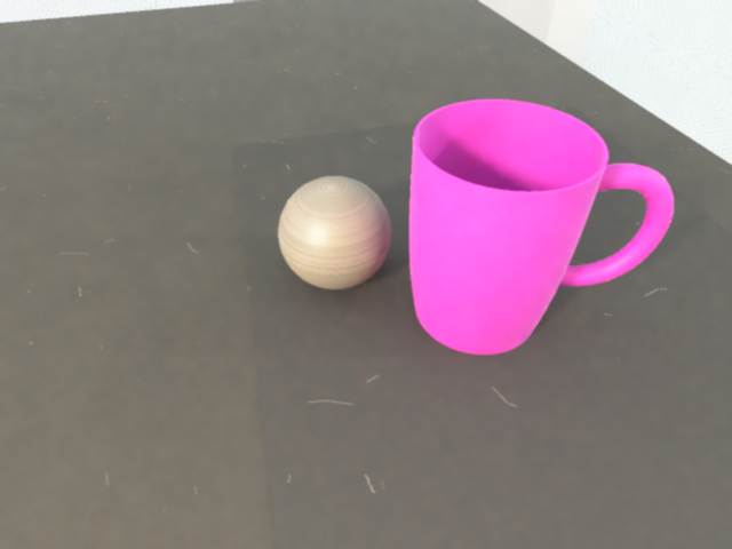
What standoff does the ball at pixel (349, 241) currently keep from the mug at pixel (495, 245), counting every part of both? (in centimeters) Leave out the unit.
1.2
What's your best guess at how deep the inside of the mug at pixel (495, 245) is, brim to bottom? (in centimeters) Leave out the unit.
8.8
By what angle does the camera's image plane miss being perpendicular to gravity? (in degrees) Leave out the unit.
47
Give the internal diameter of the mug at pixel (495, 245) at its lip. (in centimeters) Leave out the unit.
7.0
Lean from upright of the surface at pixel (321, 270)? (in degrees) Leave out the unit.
1
